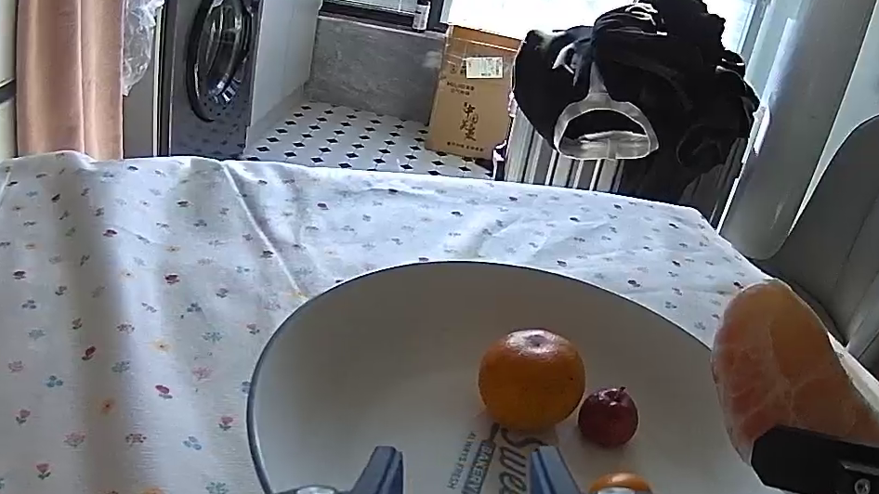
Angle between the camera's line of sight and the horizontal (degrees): 28
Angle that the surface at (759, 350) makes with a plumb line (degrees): 29
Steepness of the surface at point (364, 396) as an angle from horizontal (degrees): 31
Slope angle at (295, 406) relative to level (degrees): 44
